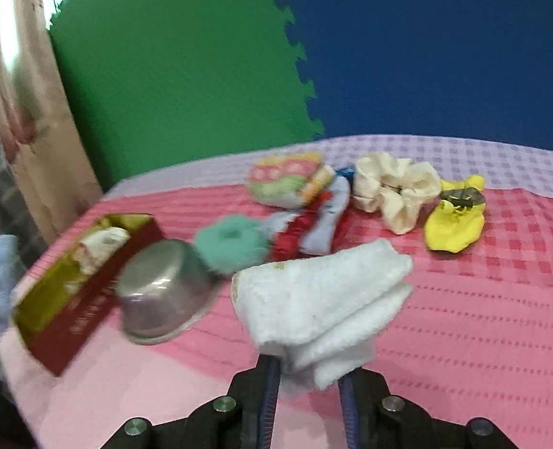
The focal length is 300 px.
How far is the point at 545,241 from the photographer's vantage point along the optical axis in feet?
0.629

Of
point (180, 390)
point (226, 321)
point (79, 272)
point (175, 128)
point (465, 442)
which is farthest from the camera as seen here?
point (175, 128)

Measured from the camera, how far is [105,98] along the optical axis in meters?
0.706

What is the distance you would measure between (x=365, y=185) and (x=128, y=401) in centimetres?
30.3

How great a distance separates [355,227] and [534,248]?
7.05 inches

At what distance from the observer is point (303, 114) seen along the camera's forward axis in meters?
0.533

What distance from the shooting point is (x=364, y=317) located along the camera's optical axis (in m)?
0.095

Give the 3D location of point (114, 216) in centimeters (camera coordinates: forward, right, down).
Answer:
(44.3, -26.9, -2.2)

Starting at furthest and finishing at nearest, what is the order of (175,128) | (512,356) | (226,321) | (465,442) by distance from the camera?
(175,128) > (226,321) > (512,356) > (465,442)

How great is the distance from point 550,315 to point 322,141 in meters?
0.453

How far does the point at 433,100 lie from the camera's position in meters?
0.405

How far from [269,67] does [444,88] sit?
12.04 inches

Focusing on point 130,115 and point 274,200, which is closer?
point 274,200

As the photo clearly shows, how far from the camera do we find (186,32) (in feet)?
1.691

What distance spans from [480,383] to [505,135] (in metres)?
0.422

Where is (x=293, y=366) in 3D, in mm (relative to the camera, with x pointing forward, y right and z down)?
(98, 5, 51)

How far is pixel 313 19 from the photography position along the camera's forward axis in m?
0.418

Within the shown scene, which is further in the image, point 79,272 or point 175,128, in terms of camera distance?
point 175,128

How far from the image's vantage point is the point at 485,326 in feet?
0.514

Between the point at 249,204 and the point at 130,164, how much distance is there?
60.0 centimetres

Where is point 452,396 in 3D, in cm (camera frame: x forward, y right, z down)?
(12.8, 10.1, 9.7)

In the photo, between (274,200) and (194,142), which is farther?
(194,142)

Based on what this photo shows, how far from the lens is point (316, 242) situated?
0.248 meters
